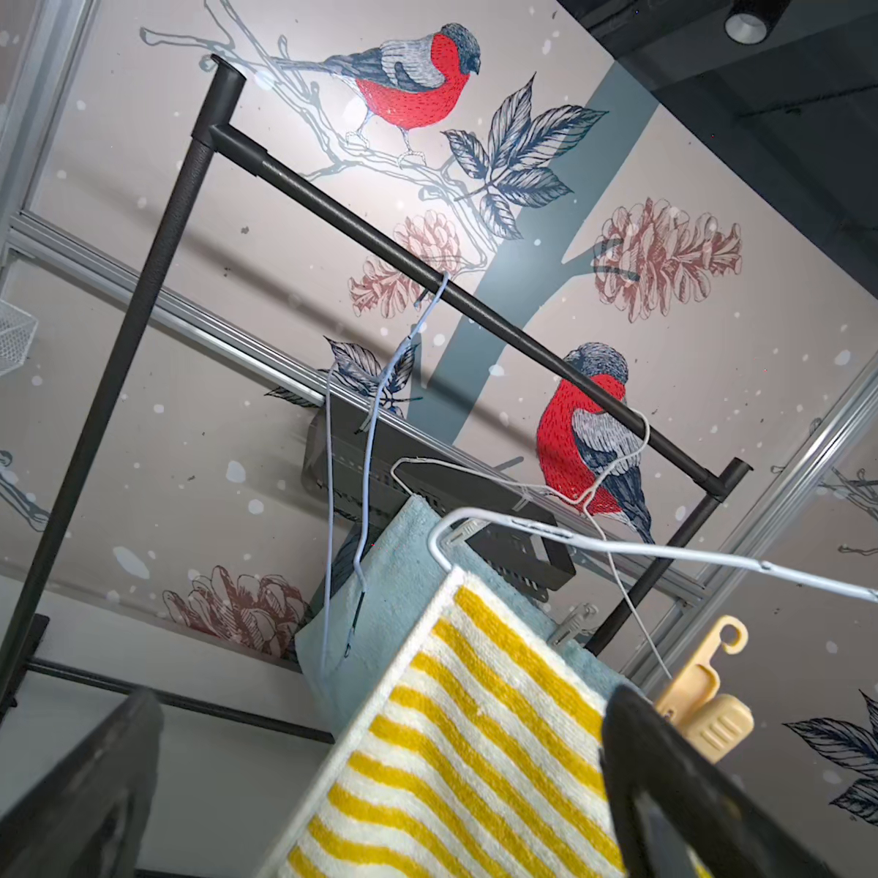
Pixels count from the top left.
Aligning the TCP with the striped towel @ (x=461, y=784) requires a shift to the right.
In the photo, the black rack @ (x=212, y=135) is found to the left of the gripper.
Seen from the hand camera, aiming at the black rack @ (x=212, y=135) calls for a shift up.
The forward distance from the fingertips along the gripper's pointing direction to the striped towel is 5.5 centimeters.
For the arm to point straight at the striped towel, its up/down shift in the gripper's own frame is 12.2 centimeters down.
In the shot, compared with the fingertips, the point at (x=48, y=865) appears lower.
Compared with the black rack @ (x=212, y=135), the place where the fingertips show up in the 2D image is lower.
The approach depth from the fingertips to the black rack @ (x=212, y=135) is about 28.5 centimeters.
